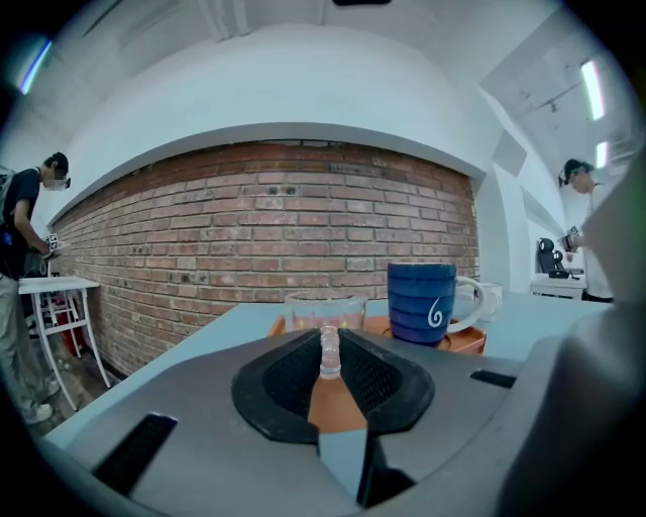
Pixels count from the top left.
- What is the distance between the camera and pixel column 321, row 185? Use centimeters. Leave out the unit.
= 57.8
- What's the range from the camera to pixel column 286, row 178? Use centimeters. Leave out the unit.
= 56.1
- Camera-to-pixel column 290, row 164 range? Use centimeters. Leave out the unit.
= 56.4
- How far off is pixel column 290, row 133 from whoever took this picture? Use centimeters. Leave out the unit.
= 49.4
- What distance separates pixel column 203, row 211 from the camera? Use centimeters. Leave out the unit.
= 51.8
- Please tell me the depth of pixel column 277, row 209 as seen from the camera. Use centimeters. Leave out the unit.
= 55.4
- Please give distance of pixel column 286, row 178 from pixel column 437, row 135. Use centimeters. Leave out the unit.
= 73.5
